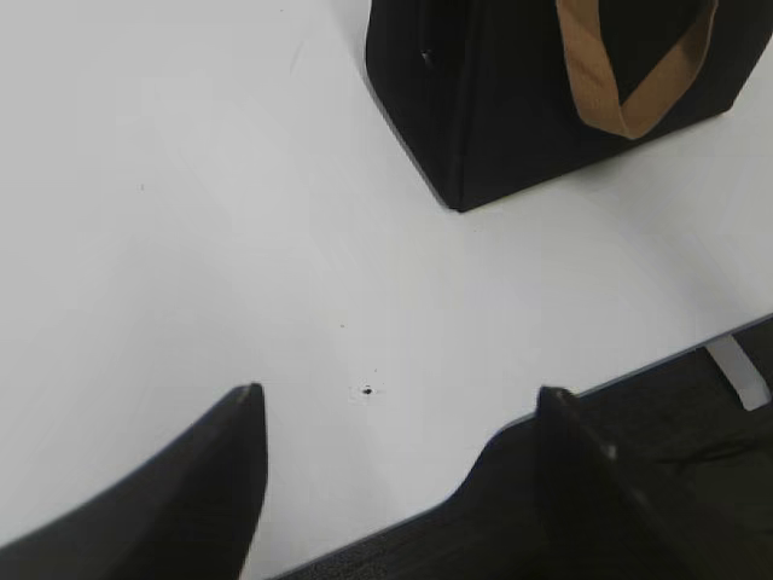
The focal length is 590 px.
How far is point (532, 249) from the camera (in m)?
0.415
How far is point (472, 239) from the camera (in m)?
0.418
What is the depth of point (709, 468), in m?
1.072
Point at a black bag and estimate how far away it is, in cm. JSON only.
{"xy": [507, 109], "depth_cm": 36.1}
